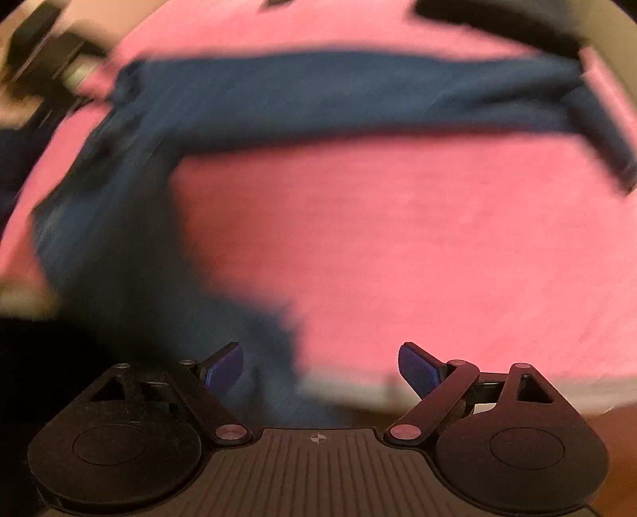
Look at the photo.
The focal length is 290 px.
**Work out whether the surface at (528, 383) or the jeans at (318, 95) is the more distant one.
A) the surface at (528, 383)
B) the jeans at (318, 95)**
B

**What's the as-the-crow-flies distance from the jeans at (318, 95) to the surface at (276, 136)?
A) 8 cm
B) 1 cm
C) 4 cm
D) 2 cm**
A

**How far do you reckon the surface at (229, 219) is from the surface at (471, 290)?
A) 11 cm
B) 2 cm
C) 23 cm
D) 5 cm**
C

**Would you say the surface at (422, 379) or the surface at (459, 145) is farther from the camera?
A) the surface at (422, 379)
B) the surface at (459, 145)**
B

